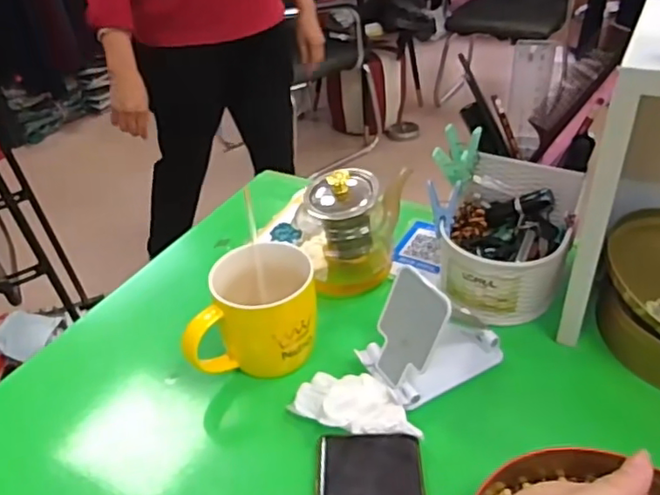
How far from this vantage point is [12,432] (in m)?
0.462

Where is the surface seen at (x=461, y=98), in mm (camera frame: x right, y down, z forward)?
(527, -595, 2379)

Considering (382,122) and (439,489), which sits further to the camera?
(382,122)

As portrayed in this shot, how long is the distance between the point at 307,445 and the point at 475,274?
0.205 metres

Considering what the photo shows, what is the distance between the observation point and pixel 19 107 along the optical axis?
2418mm

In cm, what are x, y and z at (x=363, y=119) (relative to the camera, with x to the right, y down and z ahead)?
(13.2, -50.9, 236.7)

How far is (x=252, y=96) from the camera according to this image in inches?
54.79

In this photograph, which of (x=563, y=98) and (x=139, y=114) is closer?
(x=563, y=98)

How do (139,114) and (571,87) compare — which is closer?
(571,87)

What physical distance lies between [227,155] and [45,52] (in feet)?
2.790

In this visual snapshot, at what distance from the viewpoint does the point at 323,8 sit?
2.235m

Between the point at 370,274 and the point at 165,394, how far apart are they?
228mm

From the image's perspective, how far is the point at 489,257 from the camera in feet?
1.749

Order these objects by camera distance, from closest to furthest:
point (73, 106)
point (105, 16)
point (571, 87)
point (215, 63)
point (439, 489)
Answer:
point (439, 489) < point (571, 87) < point (105, 16) < point (215, 63) < point (73, 106)

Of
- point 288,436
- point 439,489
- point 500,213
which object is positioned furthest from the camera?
point 500,213

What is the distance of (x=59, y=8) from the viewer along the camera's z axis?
2431mm

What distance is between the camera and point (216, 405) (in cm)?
50.0

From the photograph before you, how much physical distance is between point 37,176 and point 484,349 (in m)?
2.115

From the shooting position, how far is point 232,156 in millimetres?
2428

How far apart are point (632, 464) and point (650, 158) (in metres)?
0.373

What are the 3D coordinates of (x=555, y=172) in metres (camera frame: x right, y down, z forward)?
(0.209, -0.070, 0.549)

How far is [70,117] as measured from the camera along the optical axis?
265.3cm

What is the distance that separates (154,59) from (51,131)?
1.552m
